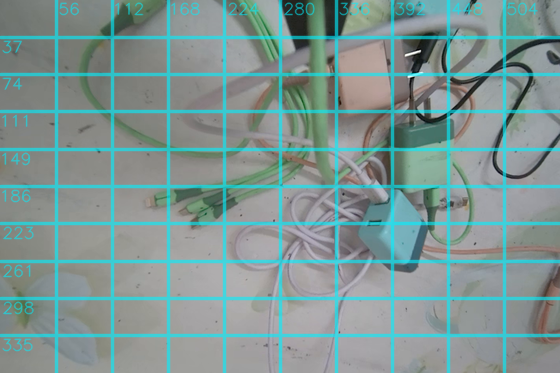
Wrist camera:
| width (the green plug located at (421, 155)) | 0.05 m |
